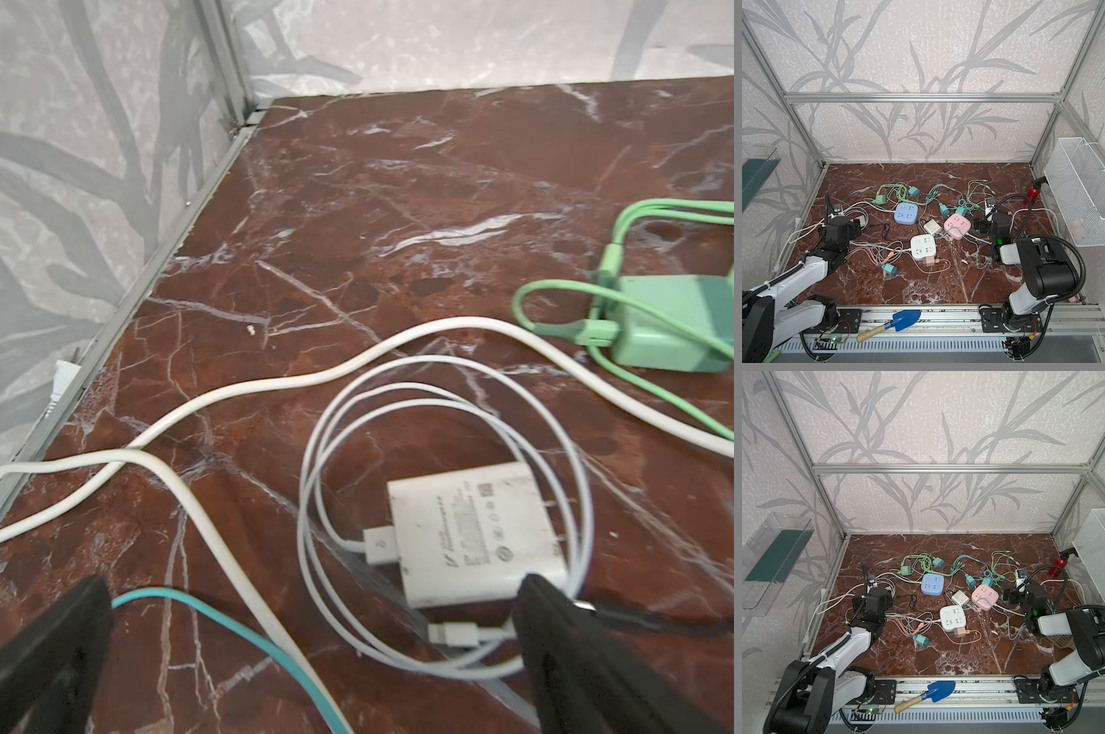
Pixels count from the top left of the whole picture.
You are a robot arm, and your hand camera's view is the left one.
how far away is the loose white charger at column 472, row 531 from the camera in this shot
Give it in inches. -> Somewhere near 6.7in.
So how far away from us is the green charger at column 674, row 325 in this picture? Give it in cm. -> About 21.4cm from the camera.
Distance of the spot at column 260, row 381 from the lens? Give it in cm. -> The spot at column 260, row 381 sits about 23.3cm away.
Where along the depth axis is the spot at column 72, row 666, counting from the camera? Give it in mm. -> Maybe 74mm.
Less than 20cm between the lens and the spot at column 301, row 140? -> no
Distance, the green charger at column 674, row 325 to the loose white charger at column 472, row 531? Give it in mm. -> 137mm
